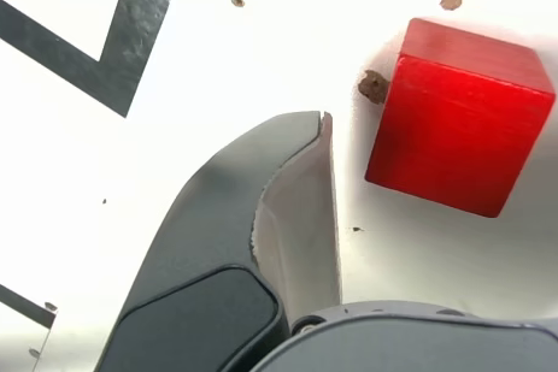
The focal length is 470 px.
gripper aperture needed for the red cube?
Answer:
Around 0.039 m
